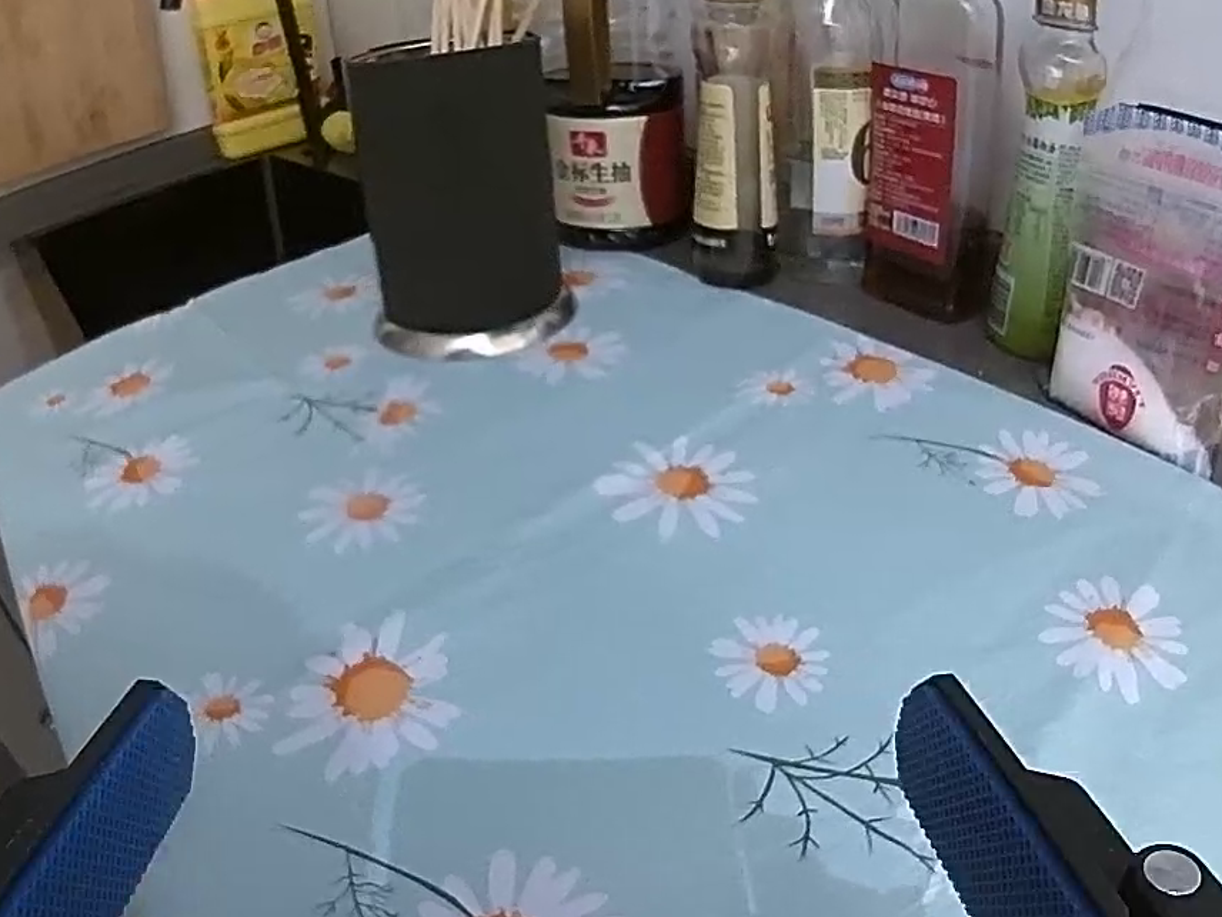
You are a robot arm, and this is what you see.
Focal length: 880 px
Is the width of the black holder near 451,146 under 3 in?
a: No
b: Yes
a

in the picture, is the daisy-print cloth near 547,913 down or up relative to the black holder near 451,146?
a: up
b: down
b

Suppose the black holder near 451,146 doesn't move. Would the daisy-print cloth near 547,913 have to travel farther from the camera or closer to the camera to reach it?
a: closer
b: farther
b

